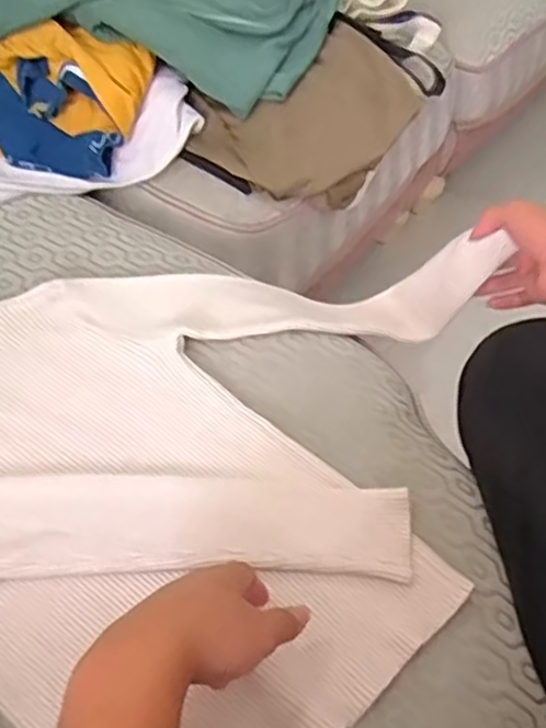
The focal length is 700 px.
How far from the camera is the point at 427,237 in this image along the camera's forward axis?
4.701 feet

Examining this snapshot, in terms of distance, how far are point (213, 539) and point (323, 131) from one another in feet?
1.817

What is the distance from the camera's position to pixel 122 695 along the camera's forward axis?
0.301m

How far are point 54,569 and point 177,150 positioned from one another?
0.530m

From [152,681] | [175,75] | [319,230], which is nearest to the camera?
[152,681]

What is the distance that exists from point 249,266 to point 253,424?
0.330m

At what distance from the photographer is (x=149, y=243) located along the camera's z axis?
77.1cm

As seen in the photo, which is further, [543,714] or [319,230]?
[319,230]

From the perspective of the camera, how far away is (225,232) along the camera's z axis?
0.850m

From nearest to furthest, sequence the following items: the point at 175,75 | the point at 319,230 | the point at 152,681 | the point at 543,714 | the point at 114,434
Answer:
the point at 152,681 → the point at 543,714 → the point at 114,434 → the point at 175,75 → the point at 319,230

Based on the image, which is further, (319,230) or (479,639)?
(319,230)

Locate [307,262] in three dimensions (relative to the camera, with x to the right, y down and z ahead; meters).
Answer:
(0.046, -0.133, 0.939)

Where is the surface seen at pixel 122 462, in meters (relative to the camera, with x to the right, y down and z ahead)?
(-0.123, 0.080, 0.571)

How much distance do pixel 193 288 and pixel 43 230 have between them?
20.9cm

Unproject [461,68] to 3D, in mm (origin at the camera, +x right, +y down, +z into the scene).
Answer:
(297, -464, 1128)

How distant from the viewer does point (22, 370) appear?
25.26 inches

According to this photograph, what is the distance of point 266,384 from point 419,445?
146mm

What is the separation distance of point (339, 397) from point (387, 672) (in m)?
0.242

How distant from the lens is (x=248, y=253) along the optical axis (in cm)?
86.9

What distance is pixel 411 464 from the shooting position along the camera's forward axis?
0.594m

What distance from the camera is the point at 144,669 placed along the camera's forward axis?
1.028ft

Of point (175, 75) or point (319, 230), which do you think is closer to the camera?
point (175, 75)

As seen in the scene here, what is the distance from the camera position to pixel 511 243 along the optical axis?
2.003ft
